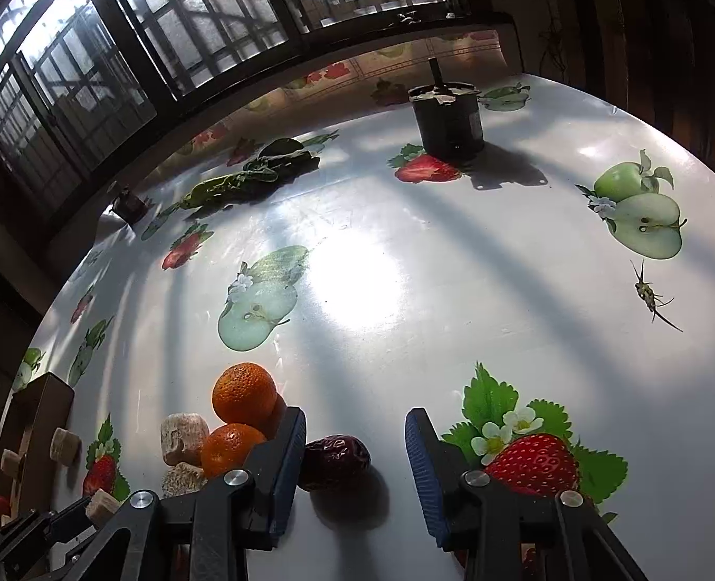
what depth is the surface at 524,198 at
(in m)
0.197

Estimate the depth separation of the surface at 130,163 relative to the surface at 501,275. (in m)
0.939

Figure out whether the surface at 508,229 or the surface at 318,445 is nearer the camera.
surface at 318,445

